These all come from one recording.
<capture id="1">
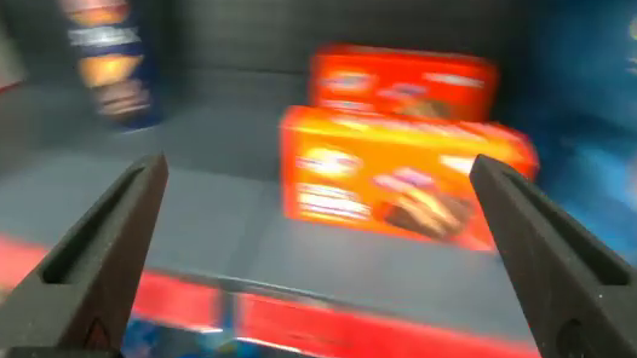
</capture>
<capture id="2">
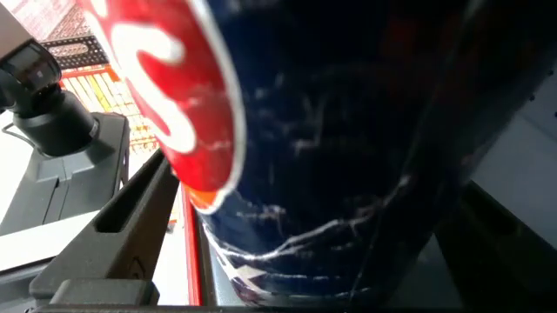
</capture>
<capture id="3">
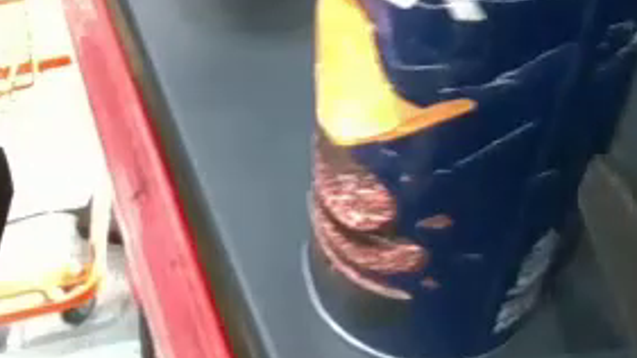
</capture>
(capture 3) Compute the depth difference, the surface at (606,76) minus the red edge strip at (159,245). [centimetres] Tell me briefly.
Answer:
Estimated -10.5 centimetres.
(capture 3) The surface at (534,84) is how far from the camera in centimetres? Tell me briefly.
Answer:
It's roughly 12.9 centimetres from the lens.
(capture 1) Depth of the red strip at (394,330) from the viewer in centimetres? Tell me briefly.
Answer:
Maybe 29.4 centimetres.
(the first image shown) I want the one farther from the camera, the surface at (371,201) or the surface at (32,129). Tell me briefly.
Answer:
The surface at (32,129) is further away.
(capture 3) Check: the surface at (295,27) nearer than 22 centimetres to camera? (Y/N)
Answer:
N
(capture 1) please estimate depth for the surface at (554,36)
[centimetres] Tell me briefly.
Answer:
Looks like 35.1 centimetres.
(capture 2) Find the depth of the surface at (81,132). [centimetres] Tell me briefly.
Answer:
Roughly 41.6 centimetres.
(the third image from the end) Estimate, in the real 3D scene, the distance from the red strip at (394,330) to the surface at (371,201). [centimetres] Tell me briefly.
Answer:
Around 10.0 centimetres.
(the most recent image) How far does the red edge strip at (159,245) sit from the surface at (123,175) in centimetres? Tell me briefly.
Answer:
My estimate is 3.7 centimetres.
